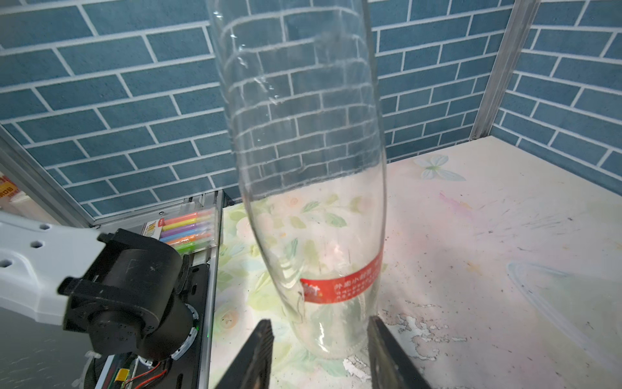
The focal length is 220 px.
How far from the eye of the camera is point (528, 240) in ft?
1.146

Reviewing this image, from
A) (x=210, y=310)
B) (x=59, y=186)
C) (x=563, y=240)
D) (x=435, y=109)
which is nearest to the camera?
(x=210, y=310)

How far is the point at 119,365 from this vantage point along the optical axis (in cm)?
27.0

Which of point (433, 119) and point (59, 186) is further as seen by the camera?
point (433, 119)

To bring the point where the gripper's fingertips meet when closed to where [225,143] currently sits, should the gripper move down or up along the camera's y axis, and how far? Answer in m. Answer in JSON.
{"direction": "up", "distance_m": 0.167}

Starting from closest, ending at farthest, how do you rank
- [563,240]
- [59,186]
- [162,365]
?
[162,365]
[563,240]
[59,186]

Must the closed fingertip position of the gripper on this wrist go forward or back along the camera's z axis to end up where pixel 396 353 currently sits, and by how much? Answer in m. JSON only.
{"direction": "back", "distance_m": 0.023}

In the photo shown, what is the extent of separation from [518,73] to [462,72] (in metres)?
0.136

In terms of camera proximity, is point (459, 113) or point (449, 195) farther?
point (459, 113)

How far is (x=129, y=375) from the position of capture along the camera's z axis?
0.840 feet

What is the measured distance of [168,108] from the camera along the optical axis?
40.7cm

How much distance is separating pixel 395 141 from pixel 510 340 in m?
0.459

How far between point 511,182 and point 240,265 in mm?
559

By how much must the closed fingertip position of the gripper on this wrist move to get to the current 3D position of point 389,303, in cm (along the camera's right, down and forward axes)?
(10.1, 7.9, 20.2)

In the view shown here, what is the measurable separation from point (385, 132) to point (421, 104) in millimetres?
110

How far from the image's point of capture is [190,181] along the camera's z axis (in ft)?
1.628

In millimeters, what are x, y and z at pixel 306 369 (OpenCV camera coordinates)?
(-9, 179, 250)

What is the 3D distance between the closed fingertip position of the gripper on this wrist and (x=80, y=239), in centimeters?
23.2

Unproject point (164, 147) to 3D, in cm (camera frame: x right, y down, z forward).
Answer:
(-30.4, -10.3, 44.3)

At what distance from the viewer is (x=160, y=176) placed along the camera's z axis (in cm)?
47.4

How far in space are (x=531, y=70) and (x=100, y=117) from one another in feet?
2.984

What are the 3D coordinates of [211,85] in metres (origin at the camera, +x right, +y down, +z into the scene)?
(-0.189, -0.200, 0.402)

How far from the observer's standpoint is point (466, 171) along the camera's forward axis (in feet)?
1.619

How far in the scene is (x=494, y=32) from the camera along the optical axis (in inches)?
19.86

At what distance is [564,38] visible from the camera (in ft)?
1.459

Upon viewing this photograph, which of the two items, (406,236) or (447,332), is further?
(406,236)

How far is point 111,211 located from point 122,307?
42.8cm
